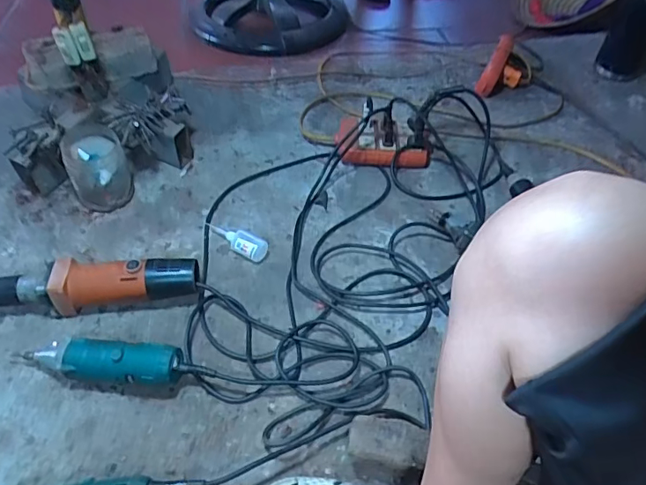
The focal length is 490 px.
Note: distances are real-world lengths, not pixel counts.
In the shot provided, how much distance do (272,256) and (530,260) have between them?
603mm

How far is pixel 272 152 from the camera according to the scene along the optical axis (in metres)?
0.98

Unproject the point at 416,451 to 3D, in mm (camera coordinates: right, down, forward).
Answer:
(104, 232, 550)

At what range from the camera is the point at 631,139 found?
101.9cm

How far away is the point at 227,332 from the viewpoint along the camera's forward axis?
71.4 centimetres

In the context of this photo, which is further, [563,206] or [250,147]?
[250,147]

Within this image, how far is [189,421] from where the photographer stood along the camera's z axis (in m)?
0.62

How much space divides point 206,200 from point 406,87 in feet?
1.79

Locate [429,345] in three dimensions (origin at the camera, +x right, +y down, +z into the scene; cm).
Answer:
(15.1, 14.5, 70.1)

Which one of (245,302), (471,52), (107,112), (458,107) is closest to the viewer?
(245,302)

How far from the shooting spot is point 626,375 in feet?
0.76

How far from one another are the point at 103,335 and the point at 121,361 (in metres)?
0.10

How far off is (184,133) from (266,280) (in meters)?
0.34

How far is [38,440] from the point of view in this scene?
0.60 metres

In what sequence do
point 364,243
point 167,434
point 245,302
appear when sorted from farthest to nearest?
1. point 364,243
2. point 245,302
3. point 167,434

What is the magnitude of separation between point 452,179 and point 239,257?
16.71 inches

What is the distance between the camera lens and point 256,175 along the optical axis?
3.091 ft

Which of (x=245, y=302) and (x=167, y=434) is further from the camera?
(x=245, y=302)

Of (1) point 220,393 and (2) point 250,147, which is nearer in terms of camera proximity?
(1) point 220,393

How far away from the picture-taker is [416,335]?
27.97 inches

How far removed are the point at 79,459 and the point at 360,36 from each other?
125.0 centimetres

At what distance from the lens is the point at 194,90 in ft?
3.53

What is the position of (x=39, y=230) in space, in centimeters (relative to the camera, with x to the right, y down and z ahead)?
(-48.2, -2.0, 83.9)
